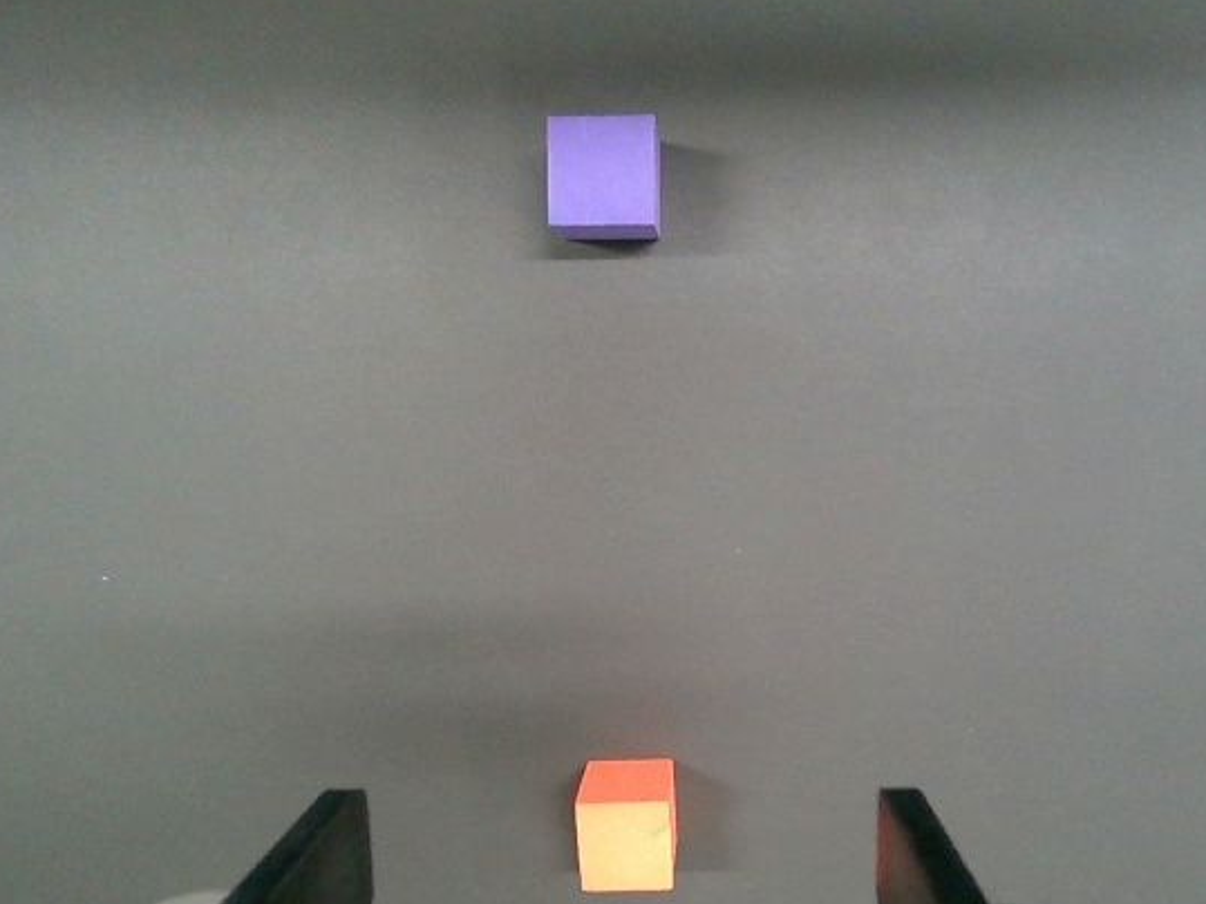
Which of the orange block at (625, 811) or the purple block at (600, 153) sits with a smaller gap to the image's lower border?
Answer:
The orange block.
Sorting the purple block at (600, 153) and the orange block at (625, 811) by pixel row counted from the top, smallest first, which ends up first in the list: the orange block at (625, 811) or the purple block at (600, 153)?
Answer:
The purple block.
